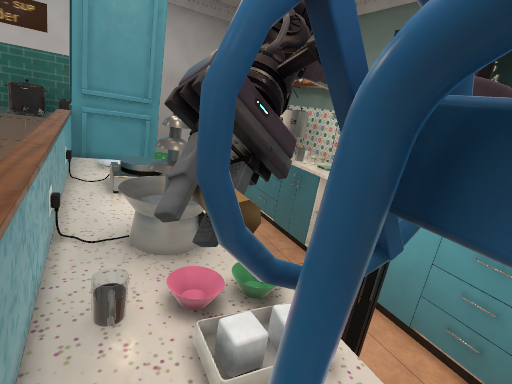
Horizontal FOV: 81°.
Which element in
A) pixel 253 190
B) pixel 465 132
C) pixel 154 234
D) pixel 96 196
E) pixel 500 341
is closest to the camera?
pixel 465 132

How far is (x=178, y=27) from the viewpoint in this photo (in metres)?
4.073

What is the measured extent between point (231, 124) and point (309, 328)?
4.00 inches

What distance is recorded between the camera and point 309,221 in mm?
2945

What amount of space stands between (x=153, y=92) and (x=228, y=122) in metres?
2.035

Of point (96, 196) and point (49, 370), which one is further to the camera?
point (96, 196)

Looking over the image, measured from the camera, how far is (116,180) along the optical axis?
53.03 inches

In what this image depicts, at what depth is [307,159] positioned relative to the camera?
11.559 feet

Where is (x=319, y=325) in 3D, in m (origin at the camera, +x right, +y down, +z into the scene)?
(0.029, 0.061, 0.136)

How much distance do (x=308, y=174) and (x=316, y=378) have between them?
286.9 centimetres

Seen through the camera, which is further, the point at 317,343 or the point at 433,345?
the point at 433,345

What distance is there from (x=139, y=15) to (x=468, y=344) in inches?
105.55

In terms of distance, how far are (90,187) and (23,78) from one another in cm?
315.6

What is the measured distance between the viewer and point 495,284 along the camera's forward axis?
1588 mm

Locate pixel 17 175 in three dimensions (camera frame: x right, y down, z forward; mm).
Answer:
(-455, -31, 571)

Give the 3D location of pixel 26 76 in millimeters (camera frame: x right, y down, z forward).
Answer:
(-2690, -1354, 3507)

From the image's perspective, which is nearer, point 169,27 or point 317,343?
point 317,343

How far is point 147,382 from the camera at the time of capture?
0.516 m

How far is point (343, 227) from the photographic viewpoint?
121 mm

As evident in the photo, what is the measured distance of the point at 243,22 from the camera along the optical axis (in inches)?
5.06

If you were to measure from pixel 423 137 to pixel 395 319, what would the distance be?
2.442m

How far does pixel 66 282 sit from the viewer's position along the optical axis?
728mm

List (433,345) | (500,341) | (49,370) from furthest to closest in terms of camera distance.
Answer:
1. (433,345)
2. (500,341)
3. (49,370)
